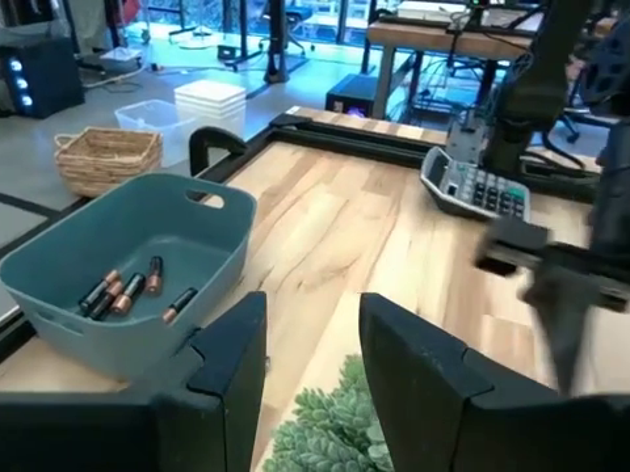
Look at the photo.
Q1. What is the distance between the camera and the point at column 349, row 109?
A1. 220.5 centimeters or so.

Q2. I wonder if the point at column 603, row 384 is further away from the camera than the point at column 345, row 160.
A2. no

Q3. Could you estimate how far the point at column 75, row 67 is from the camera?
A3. 324.4 centimeters or so.

